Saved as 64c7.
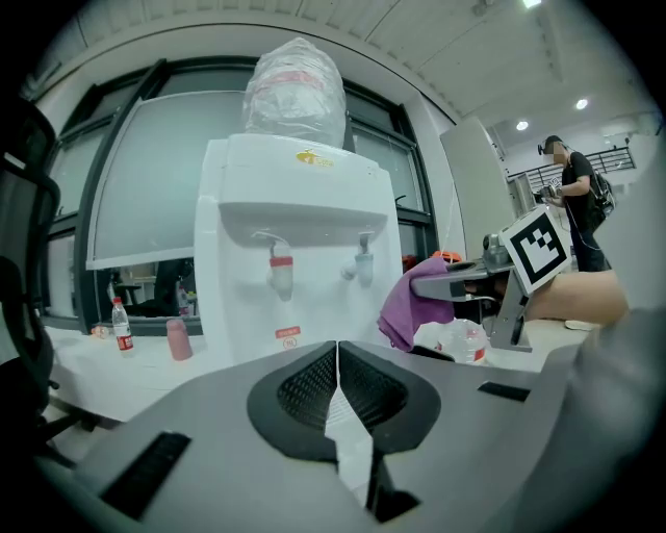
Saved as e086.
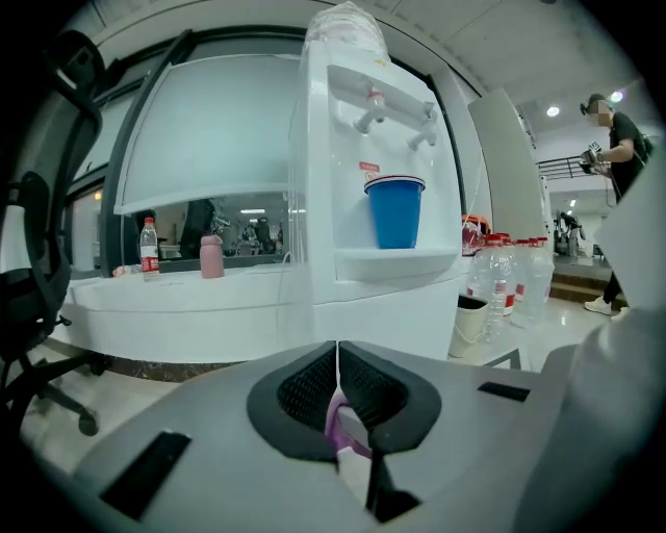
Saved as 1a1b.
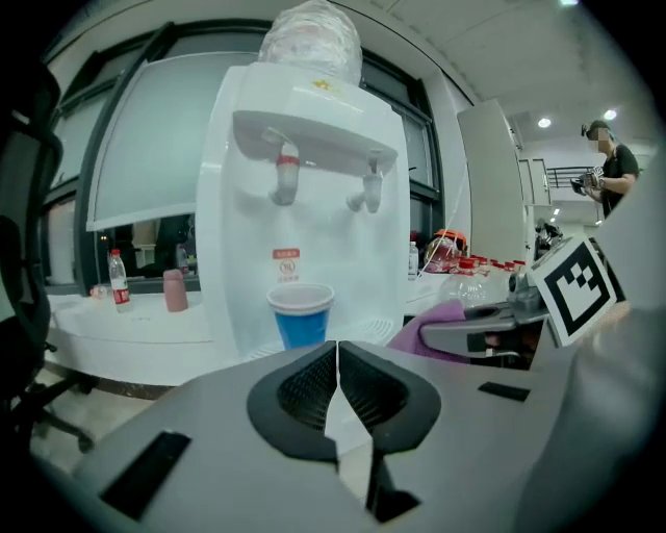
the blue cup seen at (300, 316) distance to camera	141 millimetres
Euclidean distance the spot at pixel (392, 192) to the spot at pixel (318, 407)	282 millimetres
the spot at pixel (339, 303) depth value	236 millimetres
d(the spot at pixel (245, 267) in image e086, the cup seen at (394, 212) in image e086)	698 millimetres
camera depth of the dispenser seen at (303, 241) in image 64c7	217 millimetres
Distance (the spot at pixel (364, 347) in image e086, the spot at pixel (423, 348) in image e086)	224 millimetres
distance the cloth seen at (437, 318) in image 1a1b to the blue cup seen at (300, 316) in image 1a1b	149 millimetres
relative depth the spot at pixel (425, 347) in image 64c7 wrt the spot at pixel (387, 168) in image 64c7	-531 millimetres
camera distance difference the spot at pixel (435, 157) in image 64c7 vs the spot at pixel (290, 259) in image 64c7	994 millimetres
